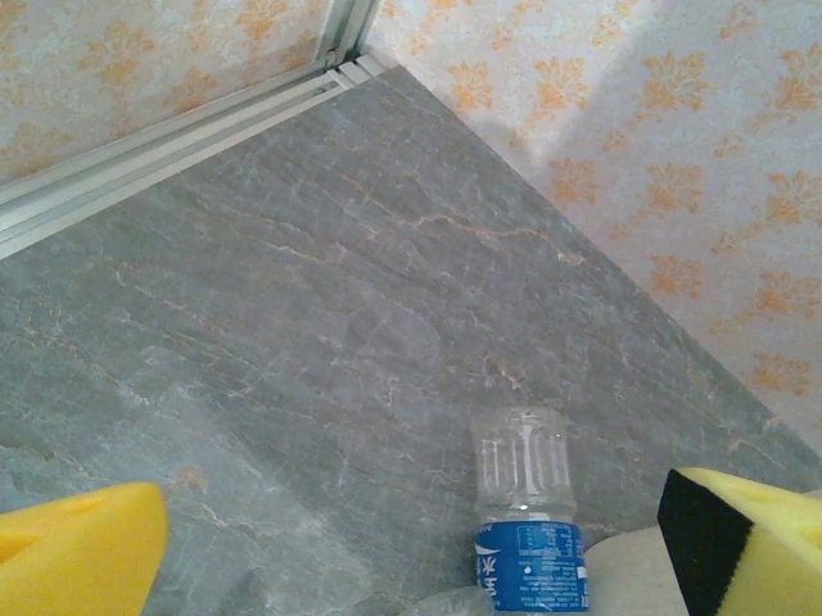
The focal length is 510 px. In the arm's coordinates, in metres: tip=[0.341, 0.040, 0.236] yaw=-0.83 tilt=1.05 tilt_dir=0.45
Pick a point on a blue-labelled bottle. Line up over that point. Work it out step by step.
Blue-labelled bottle: at (527, 513)
Where the gripper would land: (227, 567)
Error right in the image ≈ 0.158 m
Error up in the image ≈ 0.029 m
Image right, in the arm's axes = (cos(yaw), sin(yaw)) = (cos(-0.83), sin(-0.83)) = (0.675, -0.738)
Image up, in the arm's axes = (-sin(yaw), cos(yaw)) = (0.738, 0.675)
Move = error right · image right + error up · image up = 0.158 · (0.675, -0.738) + 0.029 · (0.738, 0.675) = (0.128, -0.097) m
Goal = tip + move = (0.341, 0.040) + (0.128, -0.097) = (0.469, -0.057) m
Distance to move = √(0.128² + (-0.097)²) = 0.161 m
Lined up before the move (within 0.02 m)? 0.161 ≥ 0.02, so no
